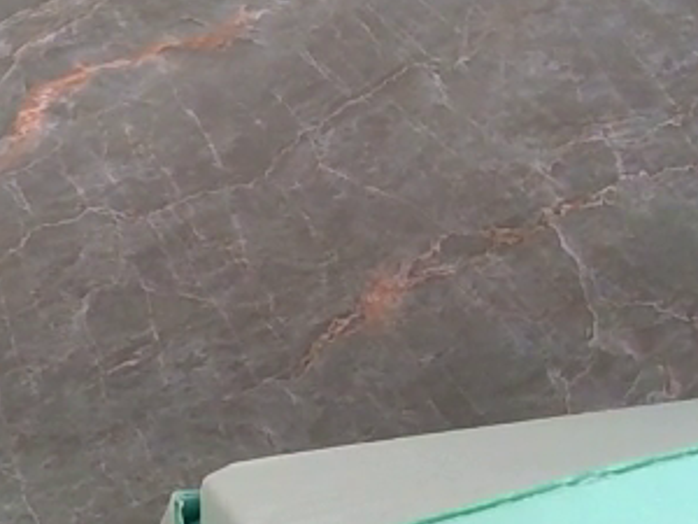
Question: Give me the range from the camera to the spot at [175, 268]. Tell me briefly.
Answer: The depth of the spot at [175, 268] is 9.7in.

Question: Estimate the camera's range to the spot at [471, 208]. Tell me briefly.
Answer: Seen from the camera, the spot at [471, 208] lies at a depth of 11.0in.

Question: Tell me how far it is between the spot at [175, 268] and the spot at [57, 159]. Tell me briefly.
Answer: The real-world distance between the spot at [175, 268] and the spot at [57, 159] is approximately 1.9in.

